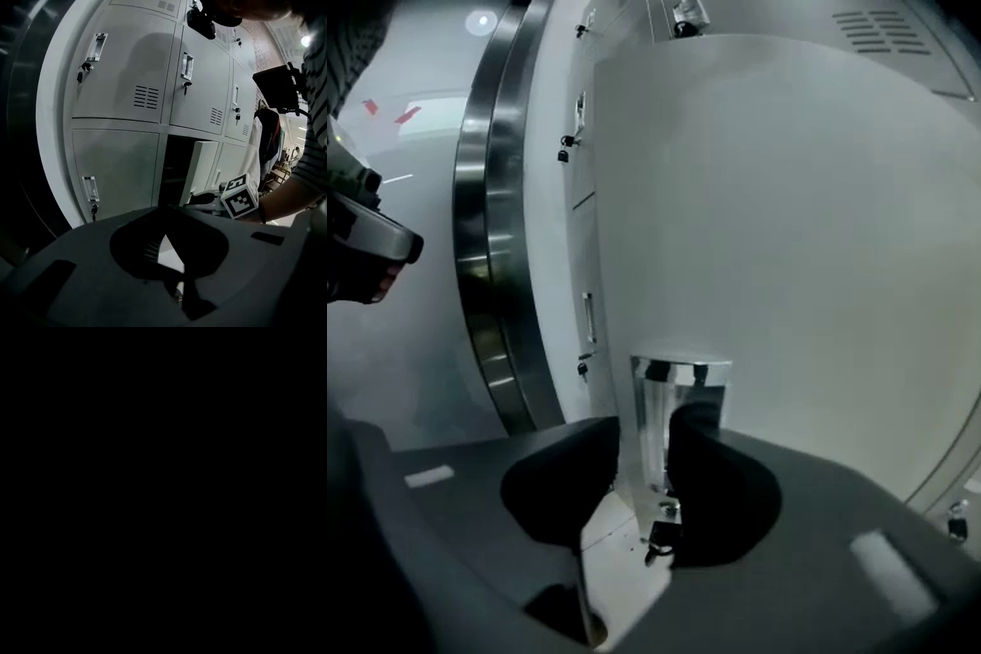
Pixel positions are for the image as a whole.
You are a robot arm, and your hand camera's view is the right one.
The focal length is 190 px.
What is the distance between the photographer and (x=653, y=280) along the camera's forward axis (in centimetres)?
23.2

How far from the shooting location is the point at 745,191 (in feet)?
0.429

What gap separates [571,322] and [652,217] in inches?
12.82

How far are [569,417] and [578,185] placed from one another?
55.0cm

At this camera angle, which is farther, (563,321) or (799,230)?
(563,321)

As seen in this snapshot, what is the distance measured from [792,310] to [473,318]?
0.484 metres

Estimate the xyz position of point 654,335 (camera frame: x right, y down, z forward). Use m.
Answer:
(0.001, 0.011, 0.253)

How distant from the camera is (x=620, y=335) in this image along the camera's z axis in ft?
1.033

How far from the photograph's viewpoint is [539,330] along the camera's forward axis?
382 millimetres

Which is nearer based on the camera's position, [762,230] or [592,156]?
[762,230]

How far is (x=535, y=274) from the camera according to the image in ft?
1.202

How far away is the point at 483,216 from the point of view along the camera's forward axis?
0.260 metres

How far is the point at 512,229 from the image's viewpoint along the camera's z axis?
302mm

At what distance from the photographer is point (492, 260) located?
0.291 meters

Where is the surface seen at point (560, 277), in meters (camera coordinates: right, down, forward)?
(-0.211, -0.113, 0.408)

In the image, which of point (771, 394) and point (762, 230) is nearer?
point (762, 230)

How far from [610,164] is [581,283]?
22.9 centimetres
